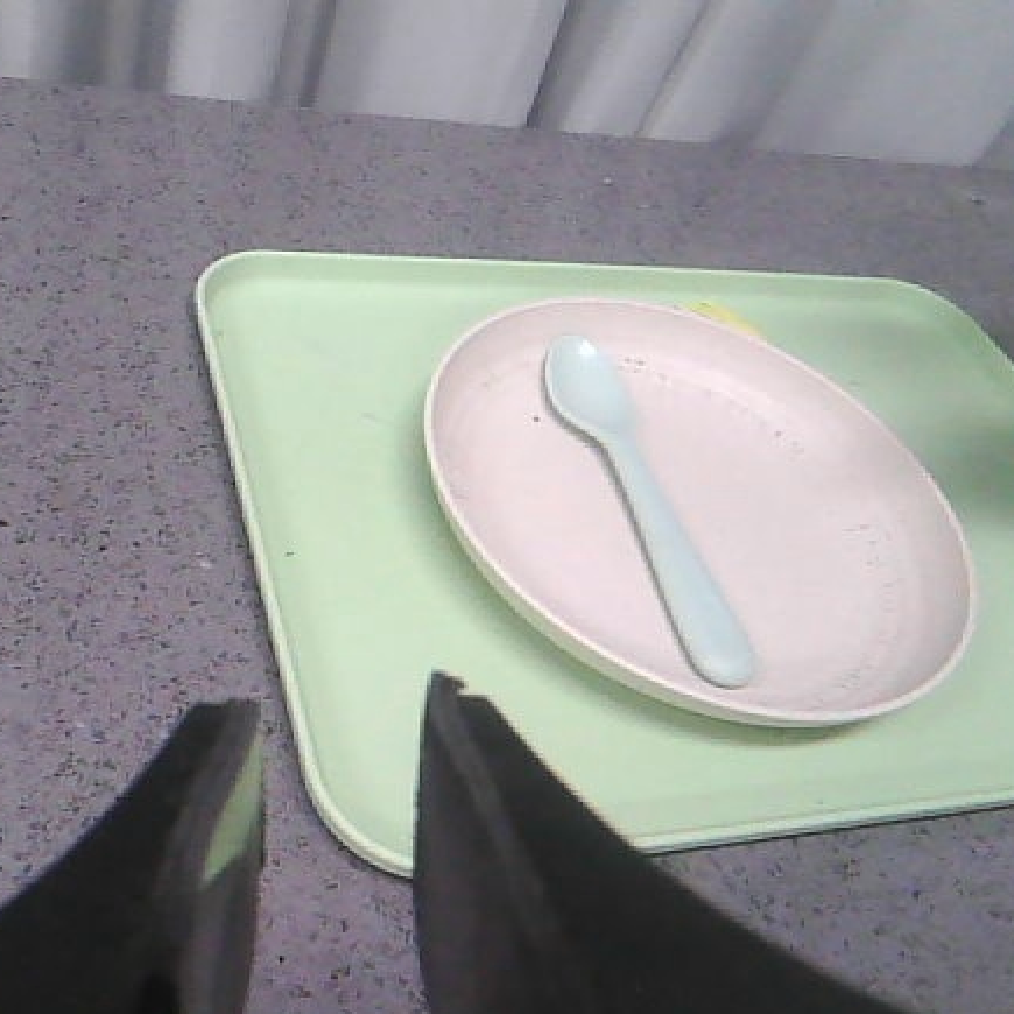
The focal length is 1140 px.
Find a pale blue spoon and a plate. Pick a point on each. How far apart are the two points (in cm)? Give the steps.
Pale blue spoon: pixel (583, 385), depth ≈ 44.5 cm
Plate: pixel (821, 525), depth ≈ 43.1 cm
Offset across the image ≈ 10.1 cm
Depth offset = 44.5 - 43.1 = 1.4 cm
Distance = √(offset across the image² + depth offset²) = √(10.1² + 1.4²) = 10.2 cm
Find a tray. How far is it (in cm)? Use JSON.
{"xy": [325, 348], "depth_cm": 44.7}
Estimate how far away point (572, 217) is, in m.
0.56
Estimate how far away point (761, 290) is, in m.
0.54
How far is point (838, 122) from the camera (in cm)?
68.1
